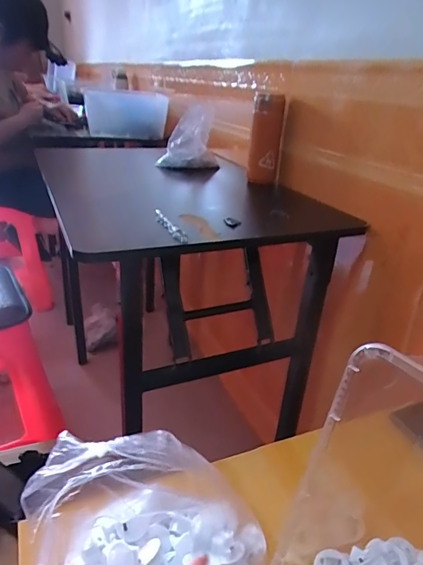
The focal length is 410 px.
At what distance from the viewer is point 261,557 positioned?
40.7 centimetres

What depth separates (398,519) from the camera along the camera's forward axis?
0.47 metres

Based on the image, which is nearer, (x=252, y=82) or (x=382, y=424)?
(x=382, y=424)

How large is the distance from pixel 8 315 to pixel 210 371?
1.547 ft

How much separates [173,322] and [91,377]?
97.1cm

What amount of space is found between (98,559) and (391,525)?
317mm

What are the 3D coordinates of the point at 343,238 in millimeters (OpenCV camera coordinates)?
(227, -76, 713)

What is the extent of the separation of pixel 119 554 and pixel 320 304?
0.53 m

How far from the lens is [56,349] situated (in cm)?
162.4

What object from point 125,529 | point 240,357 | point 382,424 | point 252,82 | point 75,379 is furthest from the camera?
point 75,379

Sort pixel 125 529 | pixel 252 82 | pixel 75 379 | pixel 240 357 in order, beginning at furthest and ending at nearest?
pixel 75 379 → pixel 252 82 → pixel 240 357 → pixel 125 529

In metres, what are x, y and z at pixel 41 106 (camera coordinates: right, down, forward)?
(-0.734, -0.756, 1.781)

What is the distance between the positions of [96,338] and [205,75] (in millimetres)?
1022

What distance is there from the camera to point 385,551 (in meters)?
0.41

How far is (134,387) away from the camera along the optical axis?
68.7 cm

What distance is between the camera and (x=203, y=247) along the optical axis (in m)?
0.59

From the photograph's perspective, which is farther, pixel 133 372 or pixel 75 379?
pixel 75 379

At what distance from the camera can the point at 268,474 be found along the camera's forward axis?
1.824 feet

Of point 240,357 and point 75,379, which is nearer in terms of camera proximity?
point 240,357

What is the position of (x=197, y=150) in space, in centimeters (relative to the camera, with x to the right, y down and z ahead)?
(-3.6, -35.0, 109.6)

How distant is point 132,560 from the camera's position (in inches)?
14.61

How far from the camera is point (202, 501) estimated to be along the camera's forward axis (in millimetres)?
420

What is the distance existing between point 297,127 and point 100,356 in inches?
43.28
